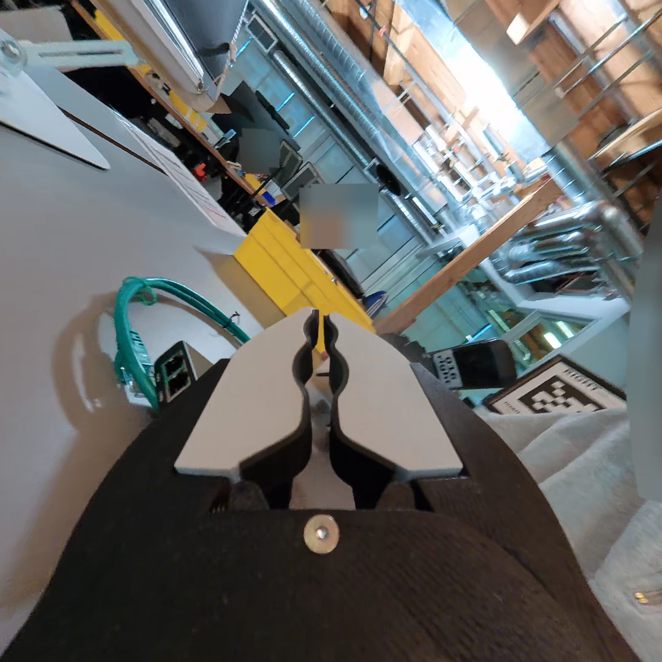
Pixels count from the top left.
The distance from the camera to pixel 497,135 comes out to 2.70 m.
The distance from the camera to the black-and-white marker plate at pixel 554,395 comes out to 0.89 m.
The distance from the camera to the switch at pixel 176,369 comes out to 0.15 m.
